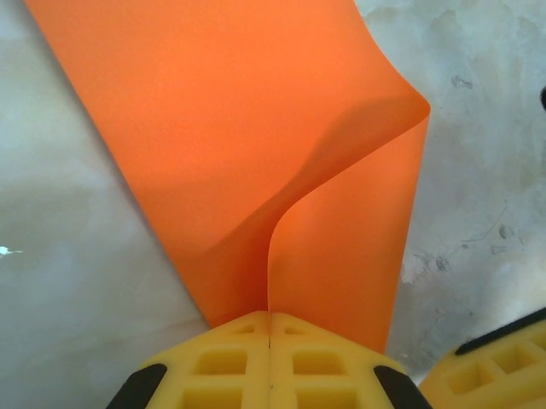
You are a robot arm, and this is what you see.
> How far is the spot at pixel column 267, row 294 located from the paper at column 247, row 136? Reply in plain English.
The segment joining the spot at pixel column 267, row 294 and the paper at column 247, row 136 has a length of 0.045 m.
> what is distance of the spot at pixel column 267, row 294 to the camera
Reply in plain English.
The distance from the camera to the spot at pixel column 267, row 294 comes out to 0.096 m.
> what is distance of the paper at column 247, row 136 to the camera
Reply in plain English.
The z-distance from the camera to the paper at column 247, row 136 is 0.095 m.
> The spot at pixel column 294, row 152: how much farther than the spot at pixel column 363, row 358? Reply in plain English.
Compared with the spot at pixel column 363, row 358, the spot at pixel column 294, row 152 is farther from the lens by 0.036 m.
